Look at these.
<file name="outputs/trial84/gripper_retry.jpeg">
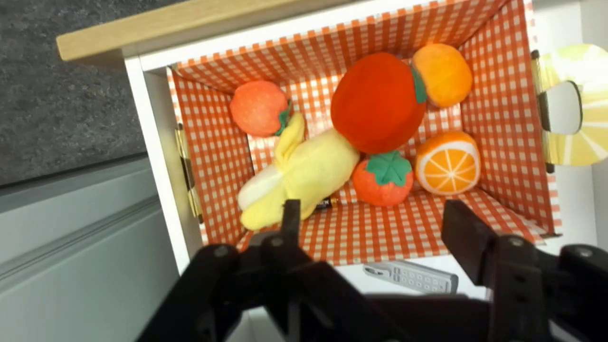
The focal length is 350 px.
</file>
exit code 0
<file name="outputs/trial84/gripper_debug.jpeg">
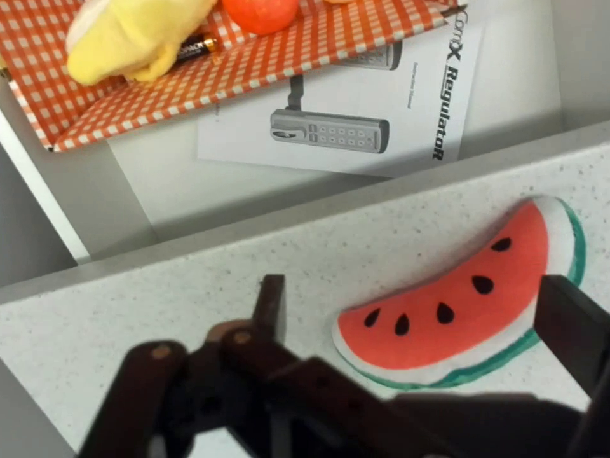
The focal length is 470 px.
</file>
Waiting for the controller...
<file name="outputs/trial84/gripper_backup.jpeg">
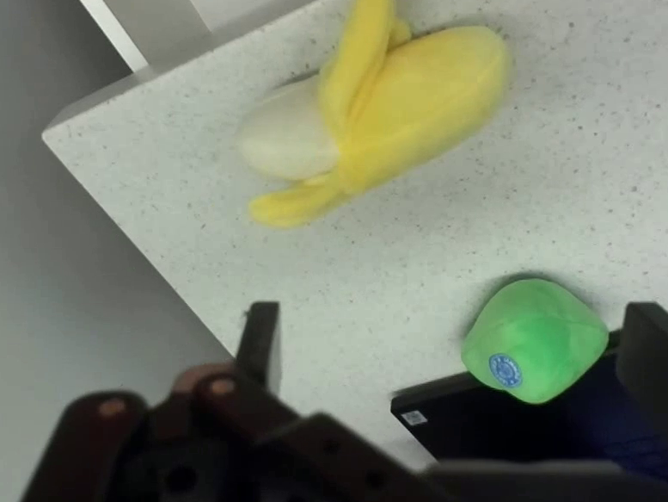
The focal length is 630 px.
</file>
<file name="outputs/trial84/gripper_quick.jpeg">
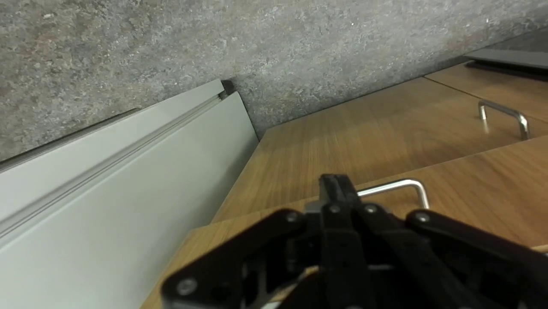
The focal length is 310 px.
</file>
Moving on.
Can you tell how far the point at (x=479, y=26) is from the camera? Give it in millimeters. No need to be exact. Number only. 871
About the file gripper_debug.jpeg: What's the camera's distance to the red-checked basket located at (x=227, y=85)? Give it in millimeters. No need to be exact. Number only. 279
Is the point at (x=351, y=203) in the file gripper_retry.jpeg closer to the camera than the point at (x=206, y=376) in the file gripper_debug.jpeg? No
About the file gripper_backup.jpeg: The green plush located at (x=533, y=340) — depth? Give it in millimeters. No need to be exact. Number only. 337
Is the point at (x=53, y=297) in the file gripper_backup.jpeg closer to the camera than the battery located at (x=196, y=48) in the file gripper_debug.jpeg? No
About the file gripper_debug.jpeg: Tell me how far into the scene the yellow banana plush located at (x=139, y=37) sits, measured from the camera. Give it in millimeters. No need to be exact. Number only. 301
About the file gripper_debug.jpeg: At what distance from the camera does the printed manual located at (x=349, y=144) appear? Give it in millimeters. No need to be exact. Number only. 374
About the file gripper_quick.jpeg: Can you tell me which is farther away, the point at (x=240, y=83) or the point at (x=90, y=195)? point at (x=240, y=83)
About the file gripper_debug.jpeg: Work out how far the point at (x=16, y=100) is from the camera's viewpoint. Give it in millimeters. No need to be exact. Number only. 317
